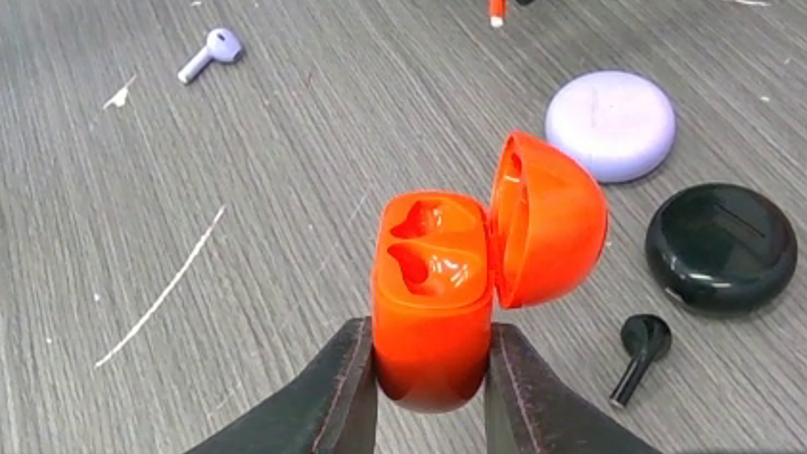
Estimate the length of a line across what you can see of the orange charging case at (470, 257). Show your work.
True size: about 4.5 cm
Edge pixels: (376, 357), (566, 157)
Apparent size = sqrt((566 - 376)^2 + (357 - 157)^2) = 276 px
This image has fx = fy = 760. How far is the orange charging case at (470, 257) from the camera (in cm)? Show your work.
Depth = focal length * true size / apparent size = 760 * 4.5 / 276 = 12.4 cm
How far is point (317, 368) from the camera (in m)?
0.116
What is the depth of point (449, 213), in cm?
14.3
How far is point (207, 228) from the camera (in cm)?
30.5
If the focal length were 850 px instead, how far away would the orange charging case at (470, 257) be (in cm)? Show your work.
Depth = focal length * true size / apparent size = 850 * 4.5 / 276 = 13.9 cm
